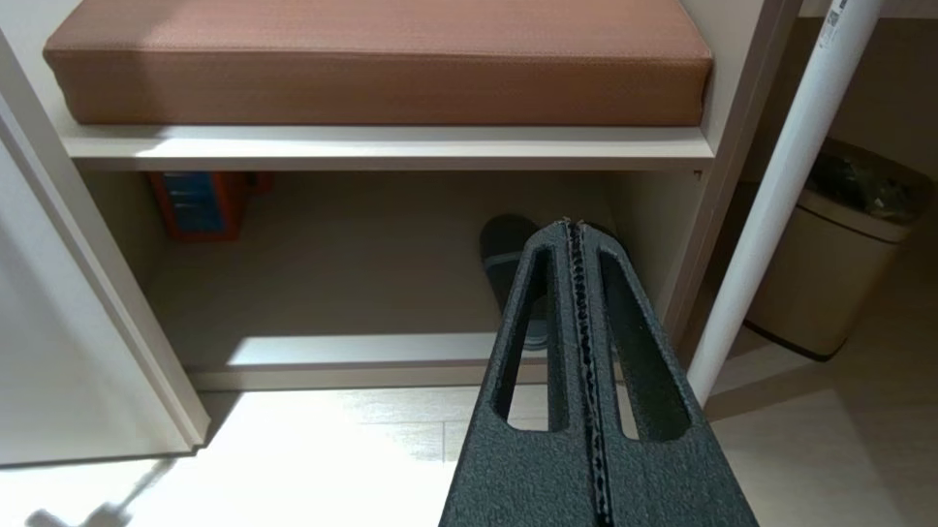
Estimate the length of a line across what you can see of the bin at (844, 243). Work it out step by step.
Actual size ≈ 32.9 cm
Endpoints: (795, 351), (884, 156)
Apparent size = √((884 - 795)² + (351 - 156)²) = 214 px
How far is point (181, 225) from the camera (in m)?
1.02
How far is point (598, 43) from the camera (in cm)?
66.0
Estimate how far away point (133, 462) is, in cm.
84.7
